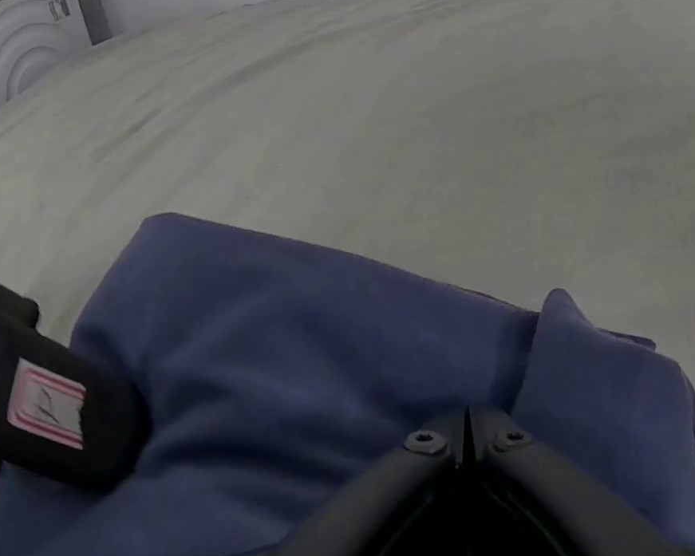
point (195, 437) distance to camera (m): 0.136
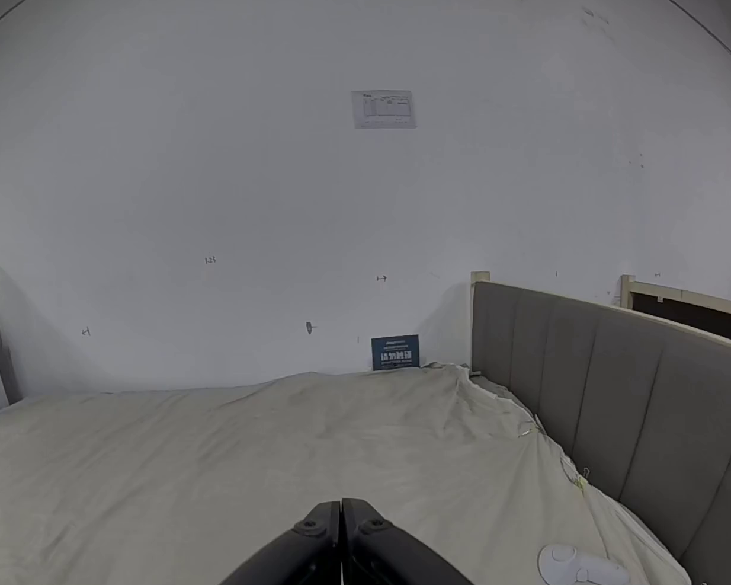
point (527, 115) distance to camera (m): 1.221
